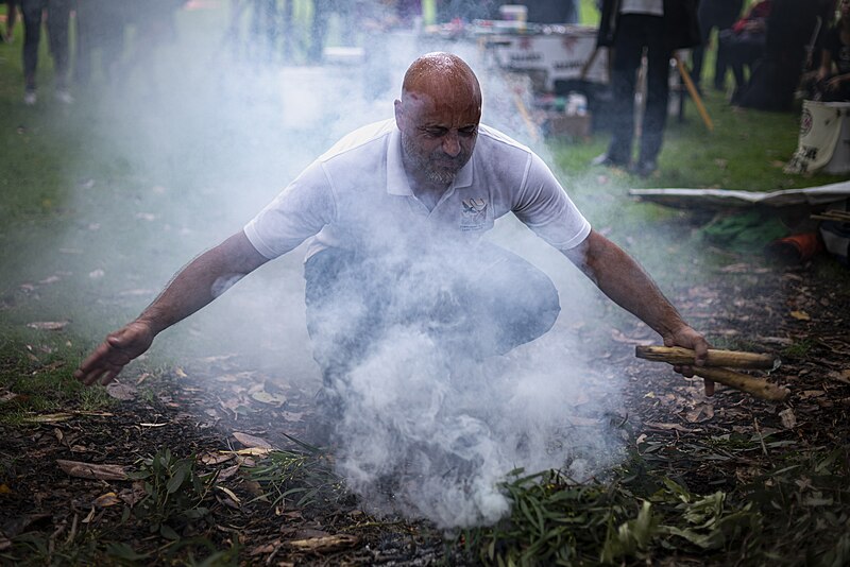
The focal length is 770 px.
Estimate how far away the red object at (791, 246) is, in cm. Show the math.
Edges: (767, 255), (821, 243)
Actual size ≈ 37.6 cm
Size in pixels = √((821 − 767)² + (255 − 243)²) = 55 px
Distance from the camera = focal length × actual size / size in pixels = 770 × 37.6 / 55 = 526.4 cm
